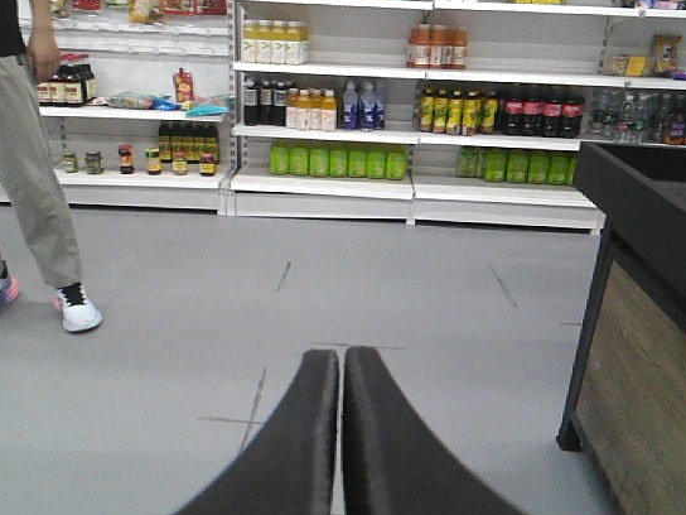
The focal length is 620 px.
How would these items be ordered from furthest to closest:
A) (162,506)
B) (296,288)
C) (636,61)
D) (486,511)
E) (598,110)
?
(598,110) → (636,61) → (296,288) → (162,506) → (486,511)

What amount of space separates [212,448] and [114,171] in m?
2.056

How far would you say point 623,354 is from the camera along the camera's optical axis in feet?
4.104

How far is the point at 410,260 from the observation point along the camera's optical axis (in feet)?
8.520

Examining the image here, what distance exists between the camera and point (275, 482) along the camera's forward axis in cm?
7.3

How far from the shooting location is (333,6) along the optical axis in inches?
116.18

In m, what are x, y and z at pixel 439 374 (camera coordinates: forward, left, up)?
(1.829, -0.279, -0.340)

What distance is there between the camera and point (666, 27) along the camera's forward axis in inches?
117.19

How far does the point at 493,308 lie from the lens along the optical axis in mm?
2234

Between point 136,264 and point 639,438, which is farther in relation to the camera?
point 136,264

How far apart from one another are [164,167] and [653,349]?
256.5 cm

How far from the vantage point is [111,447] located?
1.478 metres

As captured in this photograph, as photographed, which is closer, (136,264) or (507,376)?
(507,376)

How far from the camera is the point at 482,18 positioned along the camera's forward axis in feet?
9.770

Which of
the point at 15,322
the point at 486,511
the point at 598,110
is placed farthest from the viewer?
the point at 598,110

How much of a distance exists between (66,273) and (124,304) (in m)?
0.264

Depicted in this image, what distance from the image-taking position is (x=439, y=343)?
6.519ft

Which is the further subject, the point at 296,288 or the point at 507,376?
the point at 296,288

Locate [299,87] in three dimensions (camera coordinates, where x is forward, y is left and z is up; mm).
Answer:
(3084, 219, 846)

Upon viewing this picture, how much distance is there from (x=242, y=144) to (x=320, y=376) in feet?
10.747

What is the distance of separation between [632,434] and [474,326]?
91.4 centimetres

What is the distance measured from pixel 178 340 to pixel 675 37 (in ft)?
8.684

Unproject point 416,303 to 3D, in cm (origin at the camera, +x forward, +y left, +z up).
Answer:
(223.8, -26.2, -16.6)
